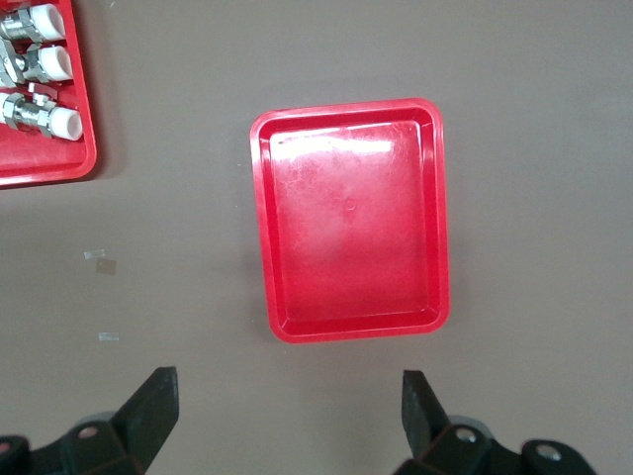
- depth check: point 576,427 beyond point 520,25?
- Yes
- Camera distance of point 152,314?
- 588 mm
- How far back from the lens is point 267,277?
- 548 mm
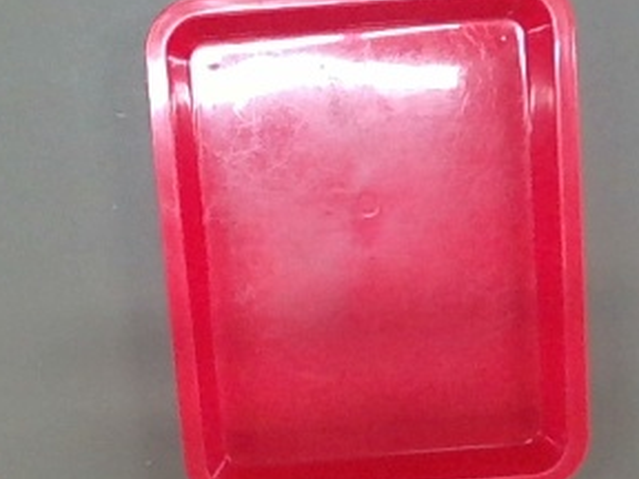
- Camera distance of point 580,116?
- 564 mm
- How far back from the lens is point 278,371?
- 577 mm
